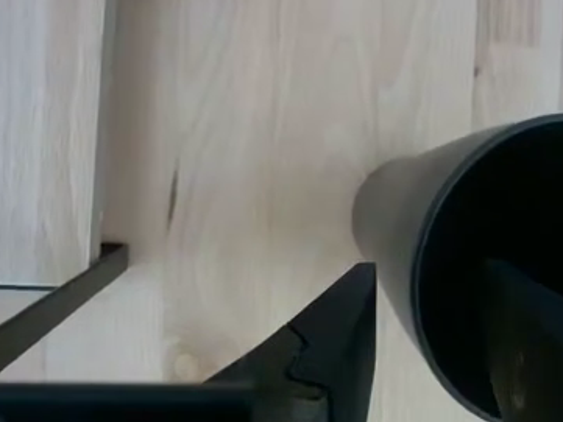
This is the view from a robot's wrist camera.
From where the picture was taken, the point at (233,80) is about 24 centimetres away.
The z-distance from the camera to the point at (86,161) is 22 centimetres.
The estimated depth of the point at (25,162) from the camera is 22 centimetres.
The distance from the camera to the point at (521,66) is 25 centimetres.
